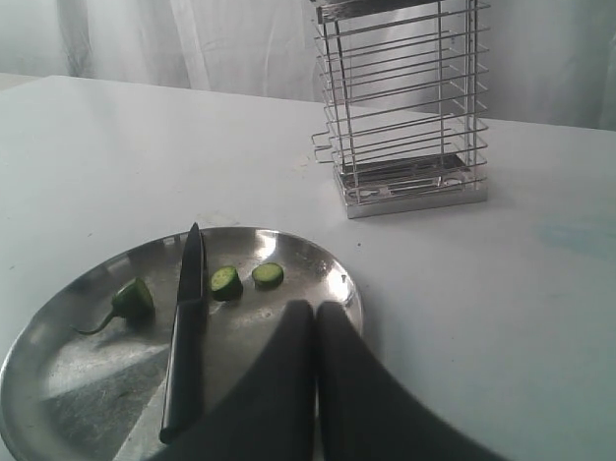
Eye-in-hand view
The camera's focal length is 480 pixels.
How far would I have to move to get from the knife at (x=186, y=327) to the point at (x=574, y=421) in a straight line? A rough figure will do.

10 inches.

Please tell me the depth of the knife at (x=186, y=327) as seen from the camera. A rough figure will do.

14 inches.

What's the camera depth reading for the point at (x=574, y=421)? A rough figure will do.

12 inches.

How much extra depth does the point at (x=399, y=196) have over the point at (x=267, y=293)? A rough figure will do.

4 inches.

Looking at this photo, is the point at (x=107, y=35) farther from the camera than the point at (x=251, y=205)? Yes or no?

Yes.

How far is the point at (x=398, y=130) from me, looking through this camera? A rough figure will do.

29 inches.

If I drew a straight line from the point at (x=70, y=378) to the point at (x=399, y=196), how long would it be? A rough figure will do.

14 inches.

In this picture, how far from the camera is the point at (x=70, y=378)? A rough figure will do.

14 inches.

